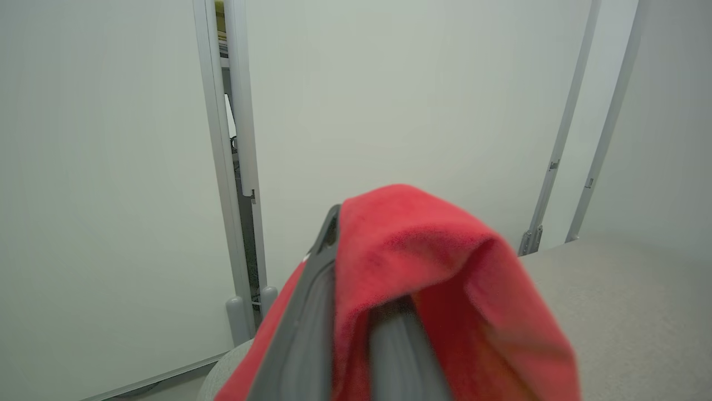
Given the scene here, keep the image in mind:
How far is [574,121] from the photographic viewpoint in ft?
2.991

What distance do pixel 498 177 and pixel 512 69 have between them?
1.115ft

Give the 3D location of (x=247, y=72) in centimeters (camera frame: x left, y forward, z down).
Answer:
(19.4, 49.1, -23.0)

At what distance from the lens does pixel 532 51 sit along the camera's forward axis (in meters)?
0.765

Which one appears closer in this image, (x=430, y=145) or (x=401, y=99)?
(x=401, y=99)

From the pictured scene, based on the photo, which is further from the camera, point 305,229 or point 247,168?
point 305,229

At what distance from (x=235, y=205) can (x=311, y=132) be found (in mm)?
221

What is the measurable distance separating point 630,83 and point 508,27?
43.4cm

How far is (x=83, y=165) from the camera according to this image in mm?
424

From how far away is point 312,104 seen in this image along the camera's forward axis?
0.560 metres

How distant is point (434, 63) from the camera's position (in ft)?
2.110

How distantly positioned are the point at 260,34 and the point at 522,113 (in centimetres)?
79.1

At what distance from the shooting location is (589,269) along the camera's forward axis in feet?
1.867

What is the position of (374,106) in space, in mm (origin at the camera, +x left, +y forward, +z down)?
(-48, 620, -211)

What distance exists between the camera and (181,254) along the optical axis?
550 millimetres

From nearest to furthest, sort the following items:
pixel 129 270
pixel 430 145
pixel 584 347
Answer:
pixel 584 347 → pixel 129 270 → pixel 430 145

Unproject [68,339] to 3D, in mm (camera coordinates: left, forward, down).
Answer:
(560, 495, 277)

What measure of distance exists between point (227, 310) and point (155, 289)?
0.165 meters

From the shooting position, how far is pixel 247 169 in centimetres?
55.2

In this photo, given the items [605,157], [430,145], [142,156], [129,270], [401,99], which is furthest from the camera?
[605,157]

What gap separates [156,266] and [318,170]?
383mm

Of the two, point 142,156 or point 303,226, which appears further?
point 303,226

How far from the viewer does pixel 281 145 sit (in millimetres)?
563
